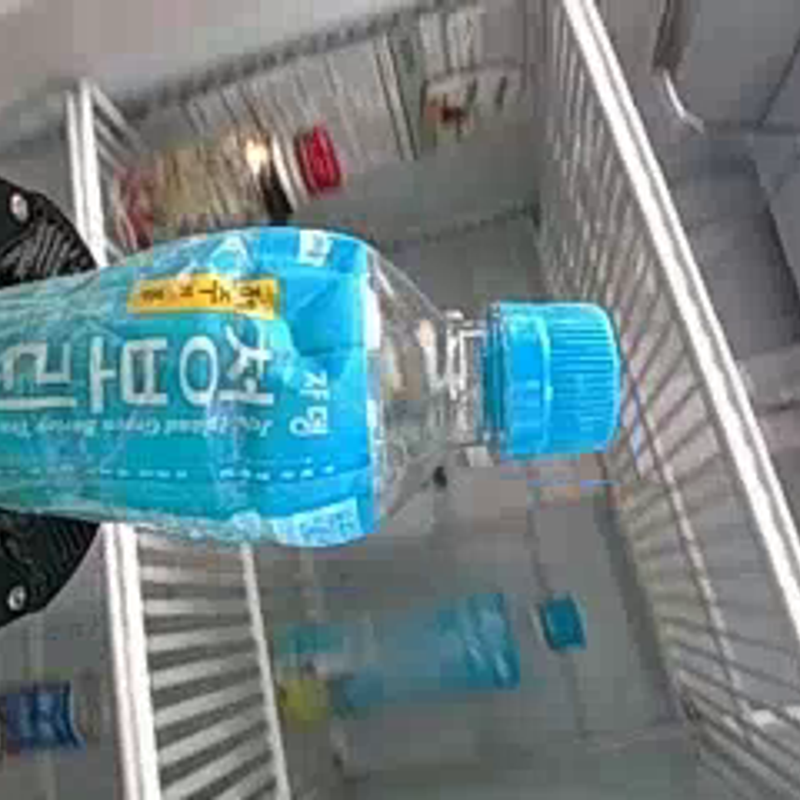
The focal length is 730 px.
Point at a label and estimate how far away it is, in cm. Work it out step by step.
Location: (35, 708)
Endpoints: (33, 689), (43, 748)
Span in the image = √((43 − 33)² + (748 − 689)²) = 60 px
True span ≈ 4.1 cm
Distance = focal length × true span ÷ span in the image = 730 × 4.1 ÷ 60 = 49.9 cm
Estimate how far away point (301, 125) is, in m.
0.515
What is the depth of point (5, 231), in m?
0.152
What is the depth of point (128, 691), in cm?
32.1
